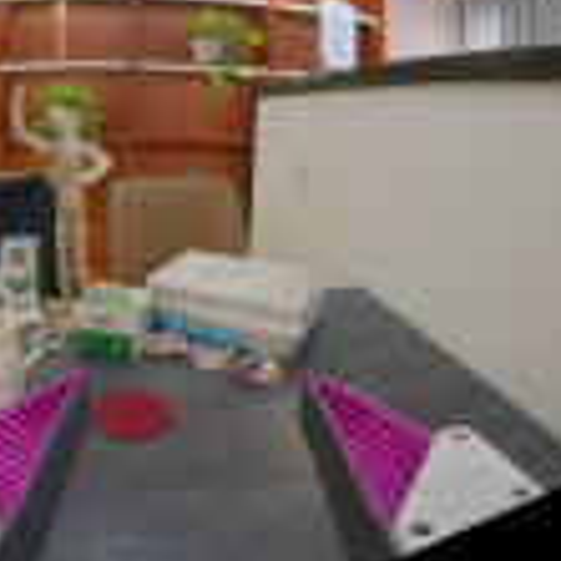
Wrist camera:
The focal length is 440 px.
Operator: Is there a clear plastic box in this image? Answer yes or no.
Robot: No.
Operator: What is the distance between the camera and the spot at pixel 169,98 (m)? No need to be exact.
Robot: 2.4 m.
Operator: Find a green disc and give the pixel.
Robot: No green disc in view.
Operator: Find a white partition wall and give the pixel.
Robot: 533,240
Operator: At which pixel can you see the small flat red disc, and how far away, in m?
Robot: 133,416, 0.4 m
